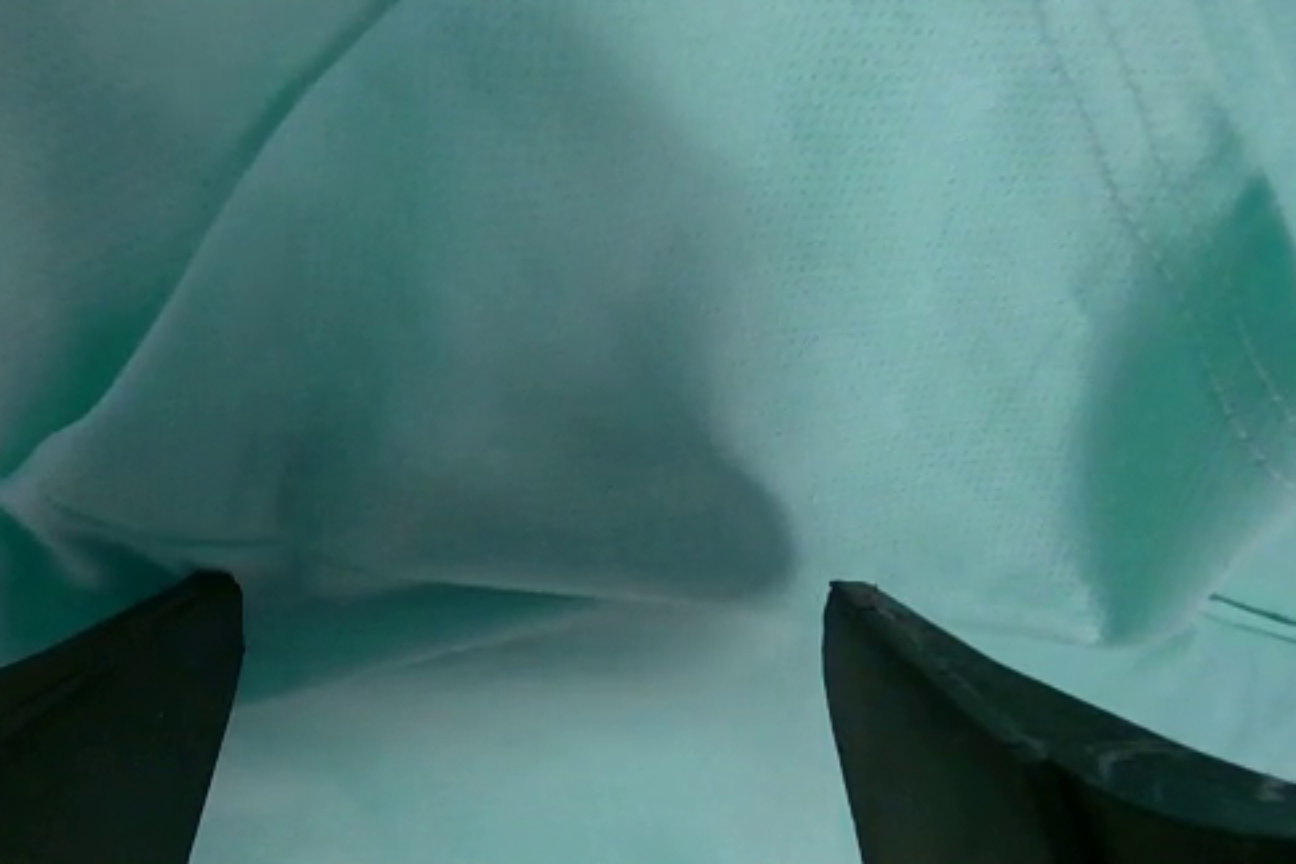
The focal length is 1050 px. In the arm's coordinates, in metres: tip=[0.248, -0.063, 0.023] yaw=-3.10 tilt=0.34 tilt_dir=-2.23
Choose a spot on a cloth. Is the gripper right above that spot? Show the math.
Cloth: pixel (545, 254)
Where the gripper would land: (518, 573)
Offset right in the image ≈ 0.006 m
Offset up in the image ≈ 0.048 m
Image right, in the arm's axes = (cos(yaw), sin(yaw)) = (cos(-3.10), sin(-3.10)) = (-0.999, -0.042)
Image up, in the arm's axes = (-sin(yaw), cos(yaw)) = (0.042, -0.999)
Move = offset right × image right + offset up × image up = 0.006 × (-0.999, -0.042) + 0.048 × (0.042, -0.999) = (-0.004, -0.048) m
Goal = tip + move = (0.248, -0.063) + (-0.004, -0.048) = (0.244, -0.111) m
Length of the move = √((-0.004)² + (-0.048)²) = 0.048 m
Lined up (within 0.02 m)? 0.048 ≥ 0.02, so no
